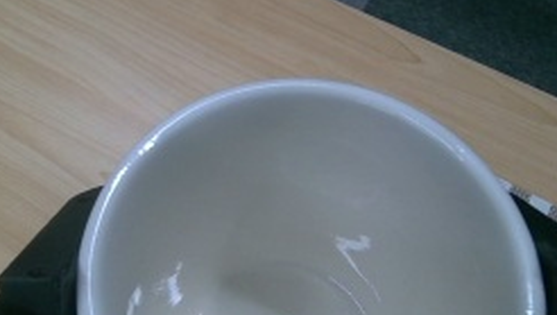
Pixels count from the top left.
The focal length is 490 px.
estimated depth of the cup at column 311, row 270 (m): 0.098
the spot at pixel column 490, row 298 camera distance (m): 0.078
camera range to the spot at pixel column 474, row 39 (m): 1.211
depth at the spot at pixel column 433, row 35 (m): 1.209
